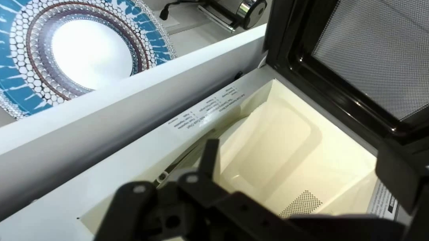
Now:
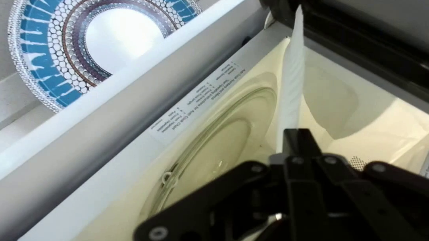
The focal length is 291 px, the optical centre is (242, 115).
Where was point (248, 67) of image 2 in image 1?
[245, 94]
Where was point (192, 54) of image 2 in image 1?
[207, 70]
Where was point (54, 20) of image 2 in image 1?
[23, 12]
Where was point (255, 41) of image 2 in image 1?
[252, 75]
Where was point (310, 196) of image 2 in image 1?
on the gripper
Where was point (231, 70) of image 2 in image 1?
[233, 92]
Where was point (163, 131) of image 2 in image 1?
[179, 128]
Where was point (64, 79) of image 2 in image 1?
[18, 73]
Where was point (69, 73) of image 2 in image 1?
[26, 68]
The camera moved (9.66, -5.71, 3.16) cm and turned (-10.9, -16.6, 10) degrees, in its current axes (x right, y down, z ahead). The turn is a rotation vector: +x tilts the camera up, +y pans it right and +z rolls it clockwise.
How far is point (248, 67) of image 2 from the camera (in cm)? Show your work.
Same point in image 1: (245, 94)
Lens distortion: small
With the camera's turn undone = (245, 94) rotated by (10.9, 16.6, -10) degrees = (324, 26)
Disparity in x = 324 - 248 = 76 px
Pixels from centre = 324 - 242 = 82 px
Depth = (focal length * move right - pixels from centre * move ahead) / disparity = (291 * 9.66 - 82 * 3.16) / 76 = (2811.06 - 259.12) / 76 = 2551.94 / 76 = 33.6 cm
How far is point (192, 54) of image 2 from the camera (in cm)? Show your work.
Same point in image 1: (207, 70)
Lens distortion: small
With the camera's turn undone = (207, 70) rotated by (10.9, 16.6, -10) degrees = (279, 10)
Disparity in x = 279 - 192 = 87 px
Pixels from centre = 279 - 242 = 37 px
Depth = (focal length * move right - pixels from centre * move ahead) / disparity = (291 * 9.66 - 37 * 3.16) / 87 = (2811.06 - 116.92) / 87 = 2694.14 / 87 = 31.0 cm
